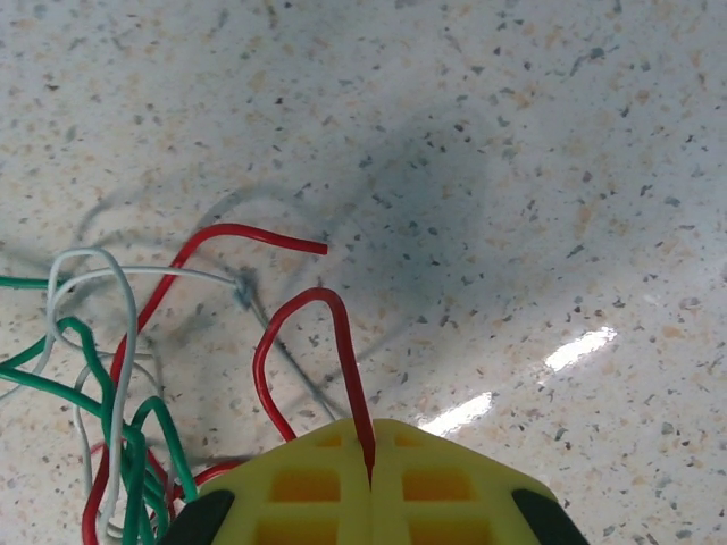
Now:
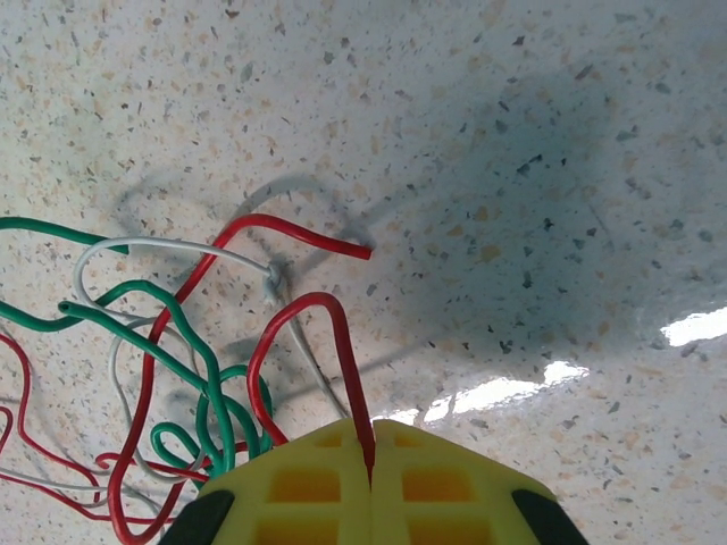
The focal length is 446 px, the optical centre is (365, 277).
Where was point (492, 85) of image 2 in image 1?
[266, 133]
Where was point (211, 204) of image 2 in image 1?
[49, 250]
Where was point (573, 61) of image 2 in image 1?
[318, 113]
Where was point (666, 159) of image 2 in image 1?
[394, 178]
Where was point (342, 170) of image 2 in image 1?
[161, 209]
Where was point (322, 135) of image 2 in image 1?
[140, 182]
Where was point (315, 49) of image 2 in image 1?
[126, 113]
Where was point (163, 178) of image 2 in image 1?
out of view
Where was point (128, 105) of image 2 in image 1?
out of view
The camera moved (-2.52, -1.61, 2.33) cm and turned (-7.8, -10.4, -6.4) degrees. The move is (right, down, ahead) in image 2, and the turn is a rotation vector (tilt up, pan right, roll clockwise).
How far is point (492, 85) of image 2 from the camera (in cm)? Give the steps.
Same point in image 1: (266, 133)
Lens distortion: small
Without the rotation = (266, 133) rotated by (7.8, 10.4, 6.4) degrees = (366, 60)
Disparity in x = 366 - 492 = -126 px
Pixels from centre = 366 - 365 = 1 px
Depth = (focal length * move right - pixels from centre * move ahead) / disparity = (446 * (-2.52) - 1 * 2.33) / (-126) = (-1123.92 - 2.33) / (-126) = -1126.25 / (-126) = 8.9 cm
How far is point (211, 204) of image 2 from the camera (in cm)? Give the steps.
Same point in image 1: (49, 250)
Lens distortion: small
Without the rotation = (49, 250) rotated by (7.8, 10.4, 6.4) degrees = (160, 166)
Disparity in x = 160 - 211 = -51 px
Pixels from centre = 160 - 365 = -205 px
Depth = (focal length * move right - pixels from centre * move ahead) / disparity = (446 * (-2.52) - (-205) * 2.33) / (-51) = (-1123.92 - (-477.65)) / (-51) = -646.27 / (-51) = 12.7 cm
